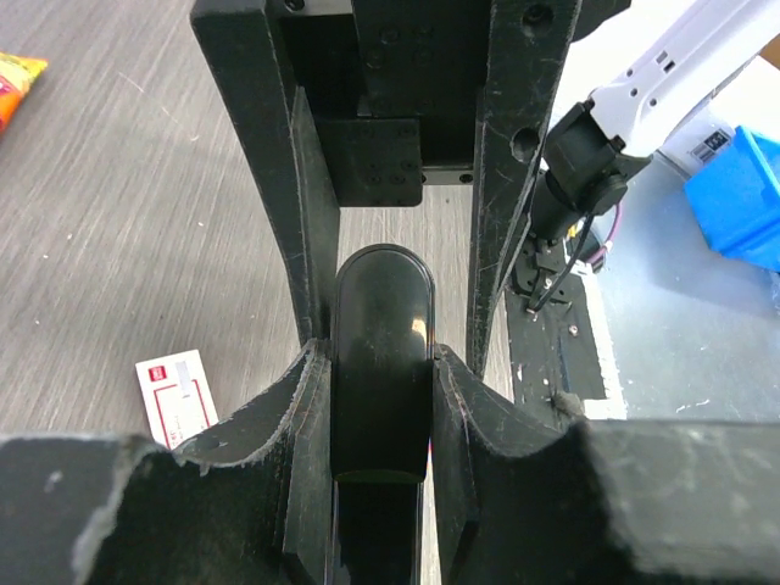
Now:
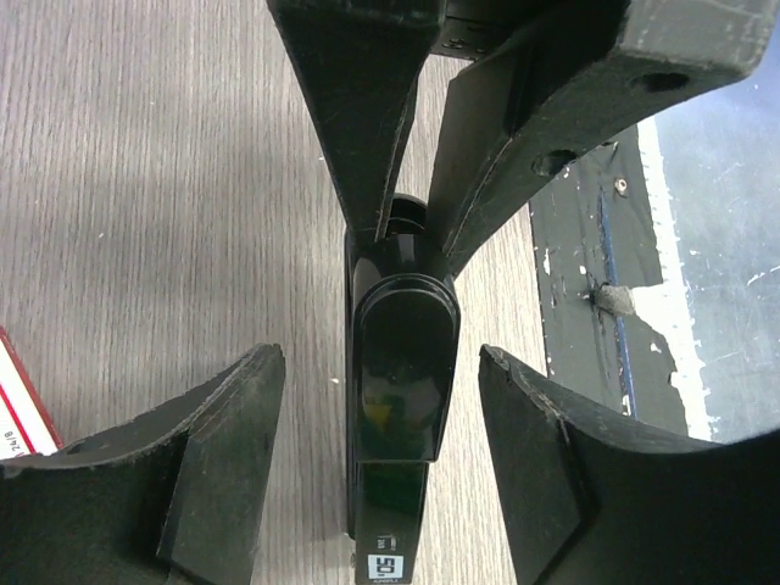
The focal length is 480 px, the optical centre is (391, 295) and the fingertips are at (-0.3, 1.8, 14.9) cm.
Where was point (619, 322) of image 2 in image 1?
[572, 420]
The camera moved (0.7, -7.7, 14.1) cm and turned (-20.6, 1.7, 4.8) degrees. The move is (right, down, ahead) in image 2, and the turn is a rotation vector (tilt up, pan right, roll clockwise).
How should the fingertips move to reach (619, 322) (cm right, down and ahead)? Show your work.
Match in image 1: (572, 420)
Lens distortion: small
Without the rotation = (572, 420) rotated by (20.6, -1.7, -4.8) degrees = (554, 230)
Parallax in y = 230 - 322 = -92 px
Pixels from centre = 230 - 295 = -65 px
Depth = (focal length * move down - pixels from centre * move ahead) / parallax = (480 * (-7.7) - (-65) * 14.1) / (-92) = (-3696 - (-916.5)) / (-92) = -2779.5 / (-92) = 30.2 cm
Right of the camera: about 14.5 cm
Down from the camera: about 1.7 cm
Offset = (right, down, depth) - fingertips = (14.5, 1.7, 30.2) - (-0.3, 1.8, 14.9) = (14.8, -0.1, 15.3) cm
Would the fingertips close on that exact spot? no
